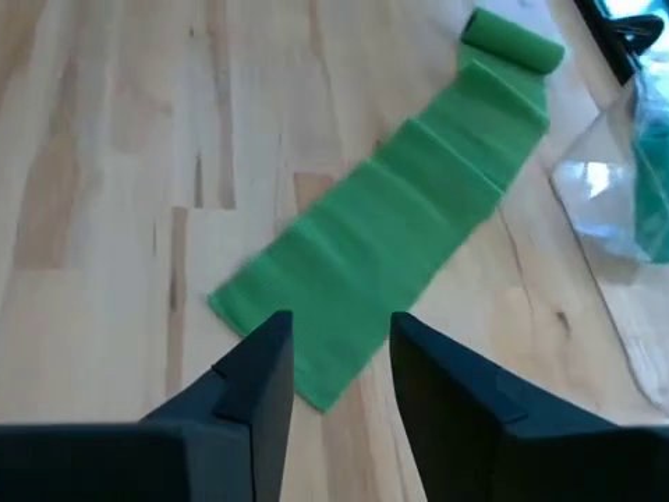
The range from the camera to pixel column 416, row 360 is 8.7cm.
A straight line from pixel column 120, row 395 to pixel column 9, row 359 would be 6.1cm long.
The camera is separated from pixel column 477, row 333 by 32.4cm.
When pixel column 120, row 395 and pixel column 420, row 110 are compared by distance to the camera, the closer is pixel column 120, row 395.
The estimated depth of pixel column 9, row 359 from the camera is 22.5cm.
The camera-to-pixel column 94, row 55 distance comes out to 33.1cm.
